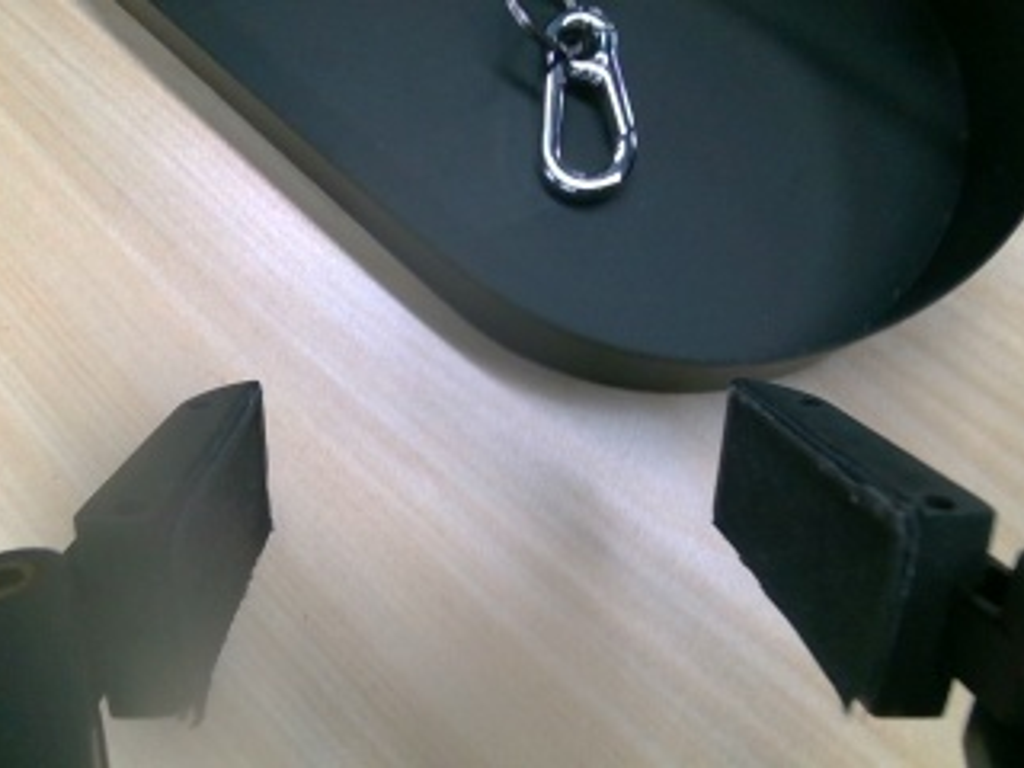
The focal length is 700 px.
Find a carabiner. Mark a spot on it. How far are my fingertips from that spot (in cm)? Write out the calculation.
Where the fingertips would meet: pixel (485, 424), depth ~ 11.2 cm
Carabiner: pixel (584, 40), depth ~ 17.8 cm
Forward = object depth - fingertip depth = 17.8 - 11.2 = 6.6 cm
Right of the fingertips ~ 3.1 cm
Down from the fingertips ~ -9.5 cm
Straight-line distance = sqrt(forward**2 + right**2 + down**2) = sqrt(6.6**2 + 3.1**2 + (-9.5)**2) = 12.0 cm
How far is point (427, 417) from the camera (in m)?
0.161
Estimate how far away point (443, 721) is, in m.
0.147
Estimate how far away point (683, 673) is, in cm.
14.7
